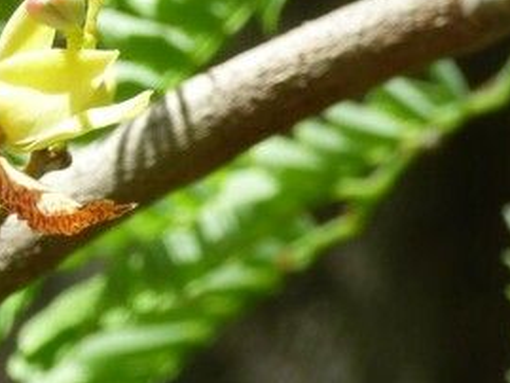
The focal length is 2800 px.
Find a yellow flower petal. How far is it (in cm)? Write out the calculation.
Position in the image: (86, 122)
Opposite edges: (14, 145), (152, 95)
Size in the image = √((152 - 14)² + (145 - 95)²) = 147 px
Actual size ≈ 1.4 cm
Distance = focal length × actual size / size in the image = 2800 × 1.4 / 147 = 26.7 cm
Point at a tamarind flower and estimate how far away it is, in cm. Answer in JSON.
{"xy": [14, 93], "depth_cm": 27.4}
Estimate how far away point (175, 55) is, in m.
0.361
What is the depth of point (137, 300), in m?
0.378
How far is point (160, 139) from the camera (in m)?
0.295
